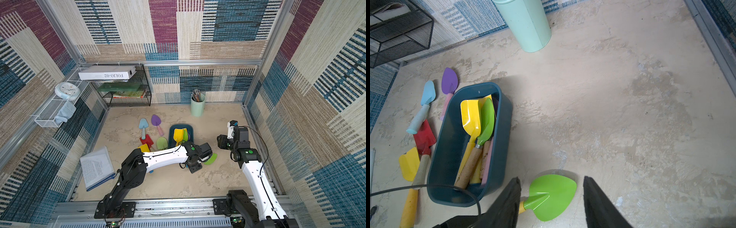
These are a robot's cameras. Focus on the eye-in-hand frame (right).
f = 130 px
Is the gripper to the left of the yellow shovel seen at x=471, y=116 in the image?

no

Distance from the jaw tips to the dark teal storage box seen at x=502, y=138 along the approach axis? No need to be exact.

17 cm

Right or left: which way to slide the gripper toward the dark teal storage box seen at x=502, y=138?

left

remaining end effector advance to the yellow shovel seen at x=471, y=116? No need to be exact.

22 cm

